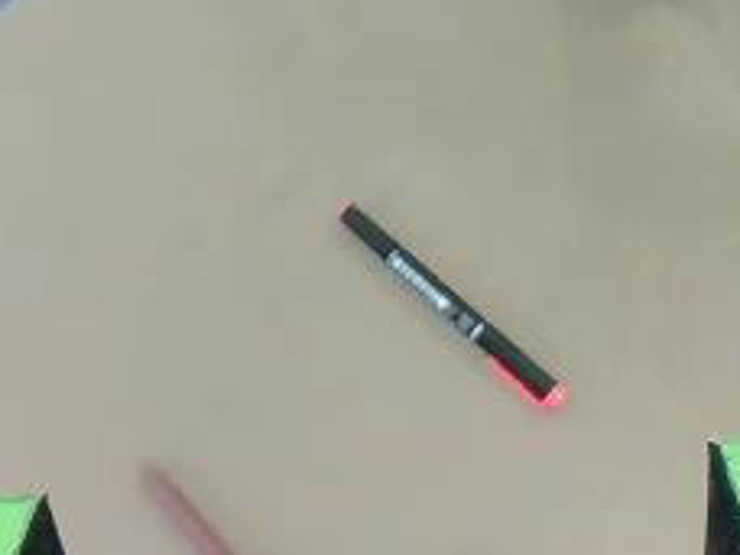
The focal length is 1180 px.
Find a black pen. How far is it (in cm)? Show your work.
Location: (504, 355)
Edge pixels: (341, 215), (562, 406)
Apparent size = √((562 - 341)² + (406 - 215)²) = 292 px
True size ≈ 13.5 cm
Distance from the camera = focal length × true size / apparent size = 1180 × 13.5 / 292 = 54.6 cm
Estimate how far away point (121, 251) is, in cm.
55.8
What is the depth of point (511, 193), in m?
0.56
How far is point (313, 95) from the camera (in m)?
0.58
